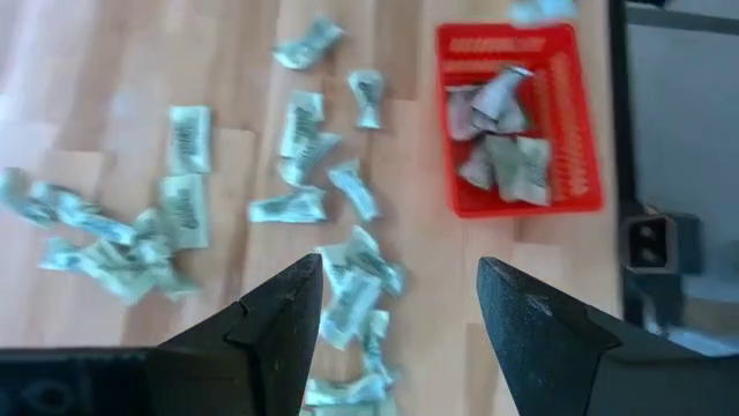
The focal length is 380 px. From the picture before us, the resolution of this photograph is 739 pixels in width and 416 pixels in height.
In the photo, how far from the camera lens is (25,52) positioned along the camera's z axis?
32.0 centimetres

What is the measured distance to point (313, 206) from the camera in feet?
1.000

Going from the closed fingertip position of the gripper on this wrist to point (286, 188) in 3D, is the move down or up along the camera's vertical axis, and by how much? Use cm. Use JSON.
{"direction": "up", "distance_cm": 3.8}

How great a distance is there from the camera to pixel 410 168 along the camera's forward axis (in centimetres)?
32.4

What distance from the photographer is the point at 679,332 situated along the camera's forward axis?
0.928 feet

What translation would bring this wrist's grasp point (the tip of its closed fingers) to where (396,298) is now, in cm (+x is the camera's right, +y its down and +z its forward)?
(1.0, 5.1, 19.3)

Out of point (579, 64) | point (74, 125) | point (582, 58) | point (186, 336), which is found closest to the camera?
point (186, 336)

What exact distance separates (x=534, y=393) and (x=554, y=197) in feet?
0.874

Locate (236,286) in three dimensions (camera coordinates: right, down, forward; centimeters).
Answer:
(-10.8, 5.9, 29.7)

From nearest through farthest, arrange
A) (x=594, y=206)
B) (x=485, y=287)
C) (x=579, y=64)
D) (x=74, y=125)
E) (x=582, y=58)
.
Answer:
(x=485, y=287)
(x=594, y=206)
(x=579, y=64)
(x=74, y=125)
(x=582, y=58)

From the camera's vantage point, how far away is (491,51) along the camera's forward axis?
0.311 m

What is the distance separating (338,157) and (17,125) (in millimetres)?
267

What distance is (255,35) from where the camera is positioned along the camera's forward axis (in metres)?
0.338

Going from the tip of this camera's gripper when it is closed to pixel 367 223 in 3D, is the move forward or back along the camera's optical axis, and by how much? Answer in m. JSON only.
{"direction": "forward", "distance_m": 0.203}

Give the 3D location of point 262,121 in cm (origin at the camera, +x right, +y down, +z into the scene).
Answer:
(-9.4, -7.8, 32.3)

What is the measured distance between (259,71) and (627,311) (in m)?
0.379

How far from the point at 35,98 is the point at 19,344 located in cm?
19.9

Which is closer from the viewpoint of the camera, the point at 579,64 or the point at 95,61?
the point at 579,64

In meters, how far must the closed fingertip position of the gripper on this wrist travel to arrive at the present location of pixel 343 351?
0.208

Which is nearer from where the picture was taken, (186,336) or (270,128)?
(186,336)

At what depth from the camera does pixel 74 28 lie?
327mm

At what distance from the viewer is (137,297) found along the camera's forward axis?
27.4 centimetres

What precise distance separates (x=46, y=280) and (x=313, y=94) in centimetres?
25.8

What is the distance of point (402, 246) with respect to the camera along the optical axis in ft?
1.021

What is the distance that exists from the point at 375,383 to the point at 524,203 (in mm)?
186

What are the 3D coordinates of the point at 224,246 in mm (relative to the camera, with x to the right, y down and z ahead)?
(-119, 28, 302)
